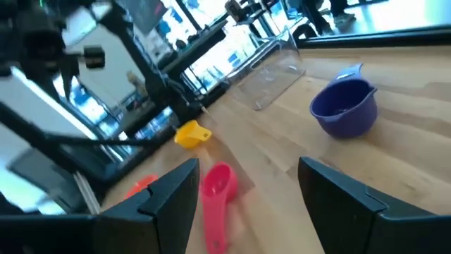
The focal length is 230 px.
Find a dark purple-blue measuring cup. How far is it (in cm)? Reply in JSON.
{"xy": [342, 99], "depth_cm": 32.0}
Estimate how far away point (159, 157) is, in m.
0.68
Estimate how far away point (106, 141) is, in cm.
69.3
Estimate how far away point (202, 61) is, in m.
1.21
